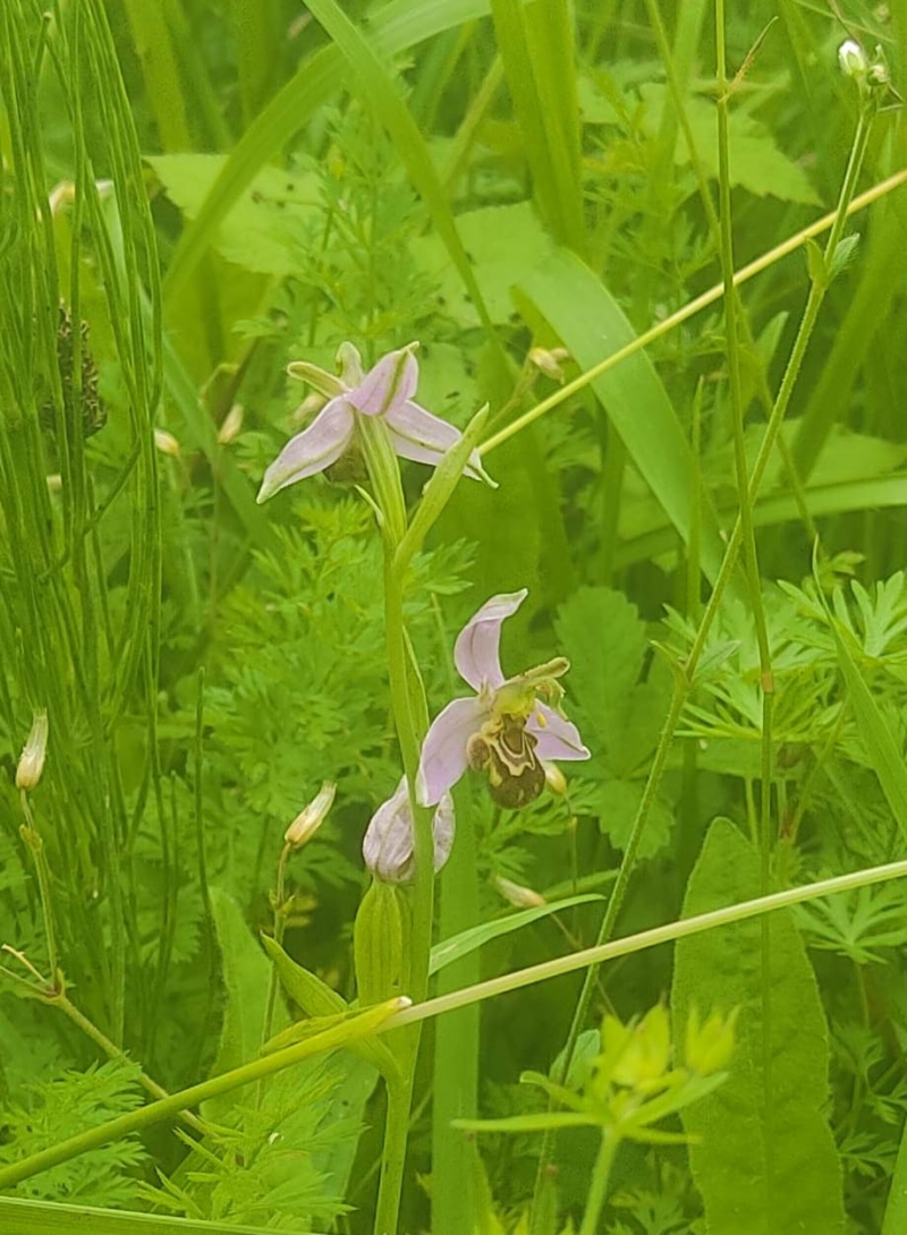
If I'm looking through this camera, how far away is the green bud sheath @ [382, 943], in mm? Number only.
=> 260
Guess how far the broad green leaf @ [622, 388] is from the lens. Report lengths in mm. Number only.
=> 375
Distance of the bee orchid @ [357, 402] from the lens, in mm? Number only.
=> 264
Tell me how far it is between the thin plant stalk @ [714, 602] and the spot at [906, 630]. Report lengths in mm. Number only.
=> 59
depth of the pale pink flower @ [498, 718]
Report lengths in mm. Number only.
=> 270
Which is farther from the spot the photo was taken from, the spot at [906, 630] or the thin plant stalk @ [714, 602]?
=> spot at [906, 630]
